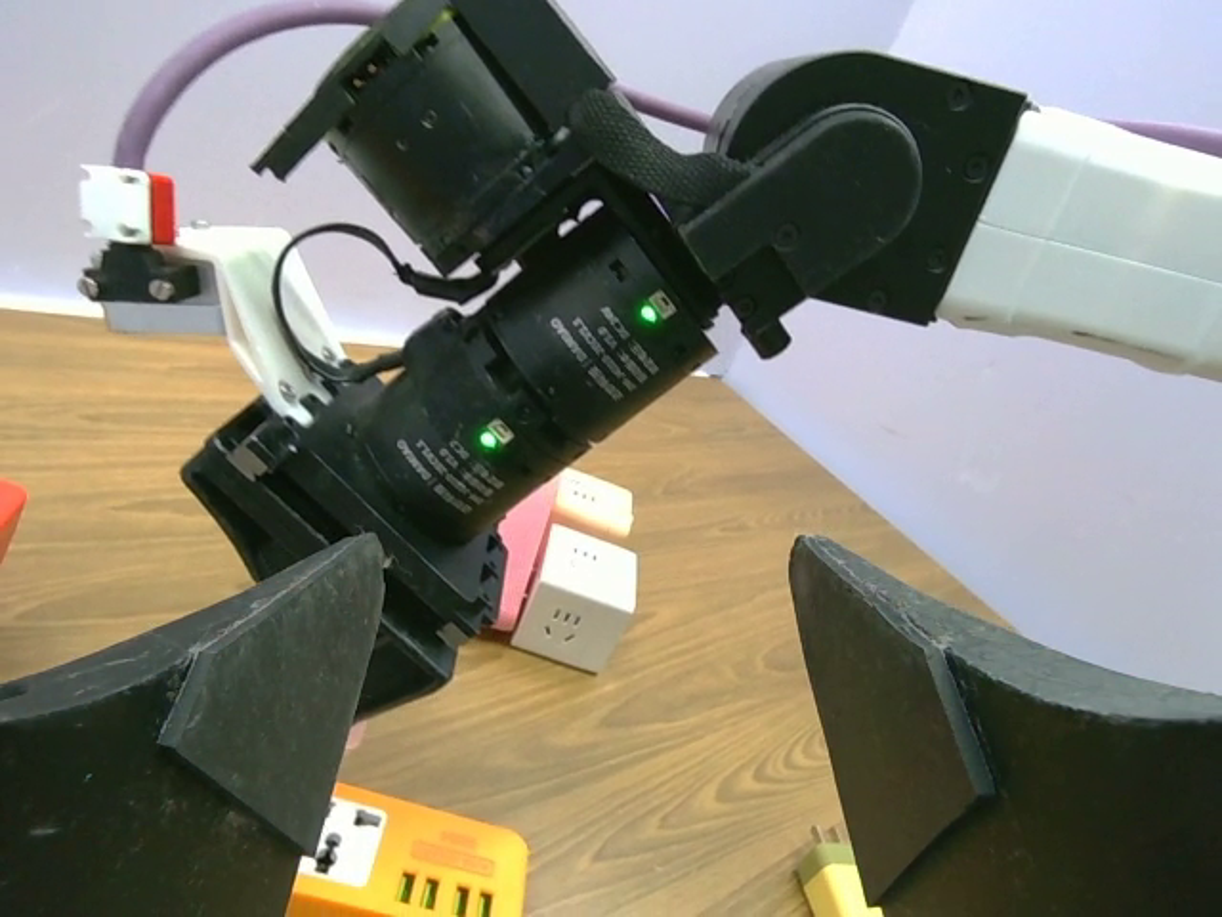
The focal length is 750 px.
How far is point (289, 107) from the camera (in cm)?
57.4
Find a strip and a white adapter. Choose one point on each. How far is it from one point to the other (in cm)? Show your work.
Strip: pixel (411, 870), depth ≈ 28.5 cm
White adapter: pixel (573, 597), depth ≈ 43.3 cm
Offset across the image ≈ 9.7 cm
Depth offset = 43.3 − 28.5 = 14.8 cm
Total distance = √(offset across the image² + depth offset²) = √(9.7² + 14.8²) = 17.7 cm
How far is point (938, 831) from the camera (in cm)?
8.6
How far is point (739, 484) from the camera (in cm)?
77.8
